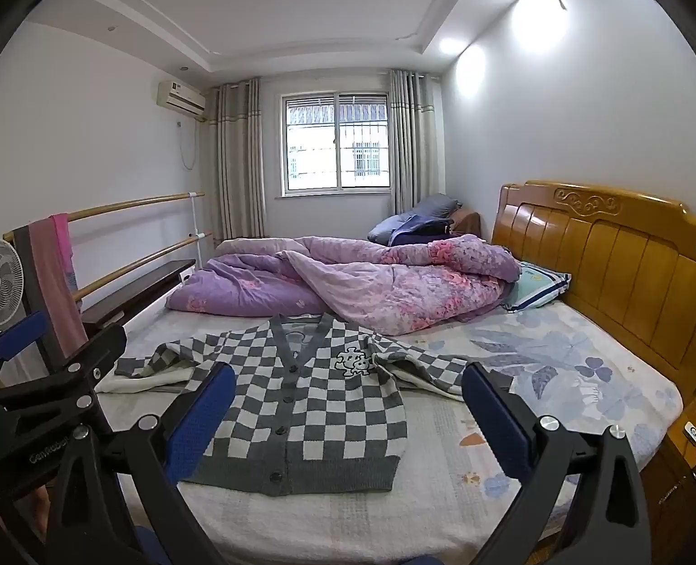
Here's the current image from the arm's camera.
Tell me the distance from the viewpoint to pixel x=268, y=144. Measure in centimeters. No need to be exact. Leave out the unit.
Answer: 319
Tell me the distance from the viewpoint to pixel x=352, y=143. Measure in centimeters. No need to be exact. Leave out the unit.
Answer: 333
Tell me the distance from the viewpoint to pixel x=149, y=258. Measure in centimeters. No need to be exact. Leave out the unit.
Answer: 191
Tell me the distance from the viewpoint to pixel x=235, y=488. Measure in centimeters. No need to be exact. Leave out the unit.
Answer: 40
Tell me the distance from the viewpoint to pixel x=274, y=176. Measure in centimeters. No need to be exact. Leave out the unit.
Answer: 333
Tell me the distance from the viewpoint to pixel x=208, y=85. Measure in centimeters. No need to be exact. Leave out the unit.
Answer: 267
